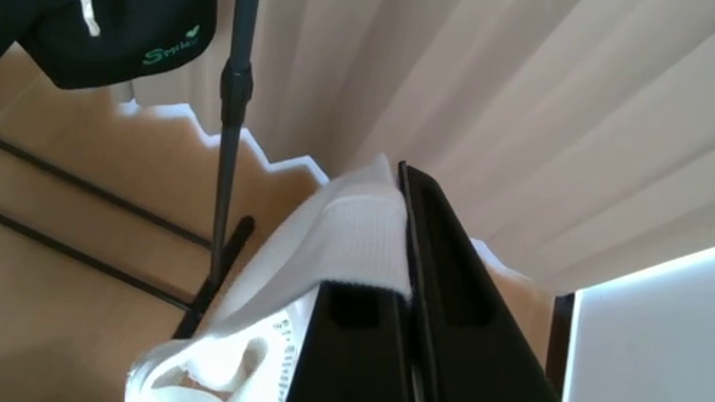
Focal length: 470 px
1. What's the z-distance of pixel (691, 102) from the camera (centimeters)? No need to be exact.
It's 79 cm away.
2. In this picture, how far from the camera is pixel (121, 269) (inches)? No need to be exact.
Close to 45 in.
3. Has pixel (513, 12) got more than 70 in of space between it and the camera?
No.
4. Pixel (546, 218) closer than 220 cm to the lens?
Yes.
